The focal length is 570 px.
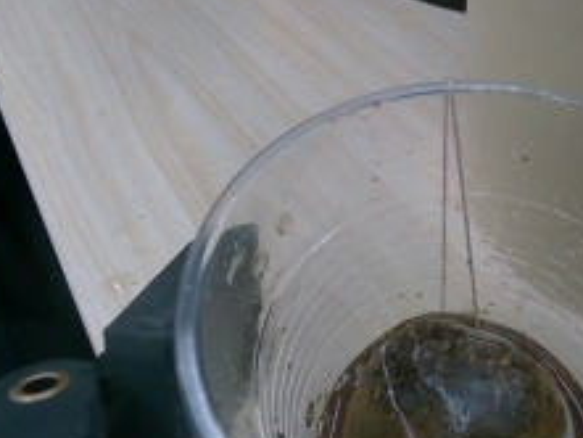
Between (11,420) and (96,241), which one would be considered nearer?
(11,420)

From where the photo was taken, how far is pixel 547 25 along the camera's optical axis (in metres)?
0.11

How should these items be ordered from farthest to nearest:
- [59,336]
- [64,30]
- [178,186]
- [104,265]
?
1. [64,30]
2. [59,336]
3. [178,186]
4. [104,265]

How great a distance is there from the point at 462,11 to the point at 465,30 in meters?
0.02

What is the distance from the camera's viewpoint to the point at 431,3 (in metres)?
0.29

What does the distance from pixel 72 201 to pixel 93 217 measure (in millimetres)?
13

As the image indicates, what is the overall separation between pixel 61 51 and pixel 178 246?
153 mm

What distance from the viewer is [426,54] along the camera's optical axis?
261 millimetres

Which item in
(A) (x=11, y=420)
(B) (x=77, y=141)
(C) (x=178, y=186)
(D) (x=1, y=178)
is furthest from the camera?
(D) (x=1, y=178)

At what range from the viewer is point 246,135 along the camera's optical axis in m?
0.24

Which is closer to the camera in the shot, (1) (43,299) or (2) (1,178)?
(1) (43,299)

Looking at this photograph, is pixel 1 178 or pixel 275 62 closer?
pixel 275 62

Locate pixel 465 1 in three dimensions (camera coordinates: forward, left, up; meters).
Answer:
(0.274, -0.086, 0.108)

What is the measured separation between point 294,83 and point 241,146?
4.5 centimetres

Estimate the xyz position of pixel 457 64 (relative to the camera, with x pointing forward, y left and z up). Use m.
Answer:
(0.251, -0.075, 0.070)

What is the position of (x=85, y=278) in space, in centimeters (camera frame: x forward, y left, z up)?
(19.9, 6.5, -1.9)

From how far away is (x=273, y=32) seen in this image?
28.9 centimetres

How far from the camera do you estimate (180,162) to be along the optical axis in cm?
23.2

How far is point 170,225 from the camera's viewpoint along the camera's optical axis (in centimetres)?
20.9

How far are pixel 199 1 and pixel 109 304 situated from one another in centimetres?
19.4

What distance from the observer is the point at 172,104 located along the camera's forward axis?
25.9 centimetres

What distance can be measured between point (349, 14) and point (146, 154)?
12.9 centimetres

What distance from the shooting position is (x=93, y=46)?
30.1cm
